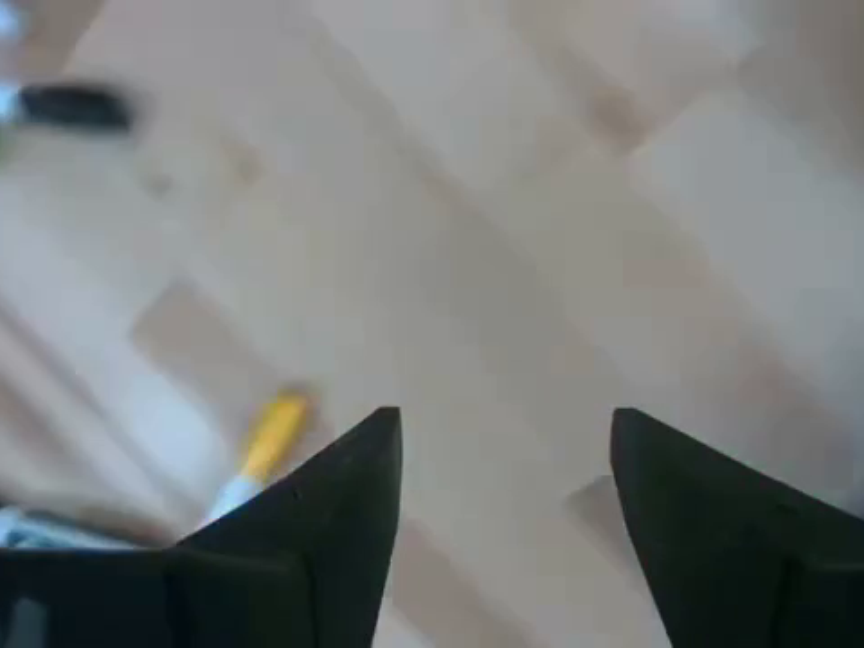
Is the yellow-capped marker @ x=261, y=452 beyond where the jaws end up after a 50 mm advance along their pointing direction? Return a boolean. True
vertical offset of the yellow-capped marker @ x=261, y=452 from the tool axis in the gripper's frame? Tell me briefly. Looks like 63 mm down.
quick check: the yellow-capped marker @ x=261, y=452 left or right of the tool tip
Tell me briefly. Left, judging by the image.
